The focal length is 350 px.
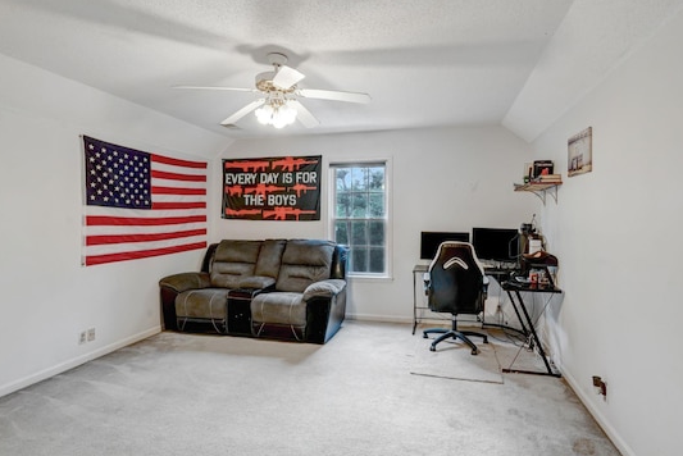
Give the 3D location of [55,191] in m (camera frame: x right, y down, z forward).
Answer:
(-2.54, -0.33, 3.28)

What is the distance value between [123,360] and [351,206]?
3.11m

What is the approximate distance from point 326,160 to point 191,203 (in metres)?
1.95

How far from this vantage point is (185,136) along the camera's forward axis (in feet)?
14.9

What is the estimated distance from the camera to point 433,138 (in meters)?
4.57

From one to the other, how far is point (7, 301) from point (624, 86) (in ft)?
15.3

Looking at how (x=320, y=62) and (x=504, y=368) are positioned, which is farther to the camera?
(x=504, y=368)

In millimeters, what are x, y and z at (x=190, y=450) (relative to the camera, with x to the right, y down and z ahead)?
(-892, 1321, 2194)

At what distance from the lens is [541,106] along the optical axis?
3.17 m

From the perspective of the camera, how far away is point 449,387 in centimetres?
289

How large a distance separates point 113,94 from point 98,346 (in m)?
2.47

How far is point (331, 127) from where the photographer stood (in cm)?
453

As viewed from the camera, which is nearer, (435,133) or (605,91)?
(605,91)

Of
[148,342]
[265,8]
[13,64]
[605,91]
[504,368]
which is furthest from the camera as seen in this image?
[148,342]

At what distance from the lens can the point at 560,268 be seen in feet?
10.2

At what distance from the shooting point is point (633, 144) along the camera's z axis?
1.90 meters

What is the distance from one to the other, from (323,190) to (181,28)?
9.84ft

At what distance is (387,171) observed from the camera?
15.6 feet

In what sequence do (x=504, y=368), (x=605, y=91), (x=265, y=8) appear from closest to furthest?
(x=265, y=8) < (x=605, y=91) < (x=504, y=368)

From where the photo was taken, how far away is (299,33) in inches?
85.3

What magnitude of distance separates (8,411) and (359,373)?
258 cm

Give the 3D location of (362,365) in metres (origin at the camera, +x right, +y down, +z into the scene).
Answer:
(0.20, 1.29, 3.36)

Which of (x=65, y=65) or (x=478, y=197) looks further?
(x=478, y=197)
